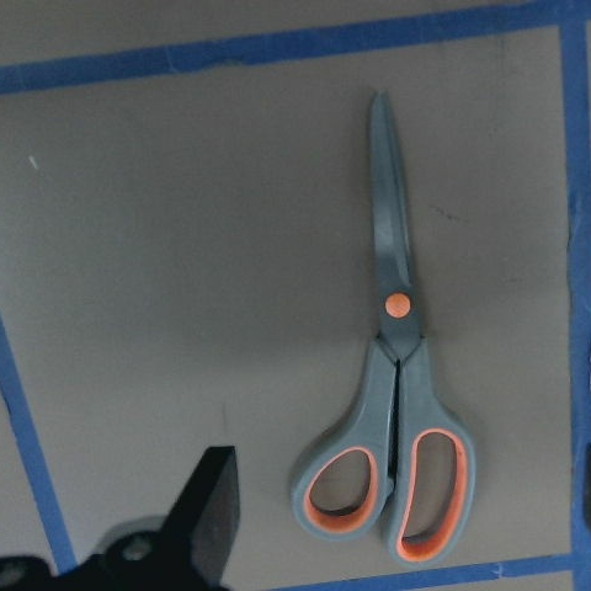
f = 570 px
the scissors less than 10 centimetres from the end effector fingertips yes
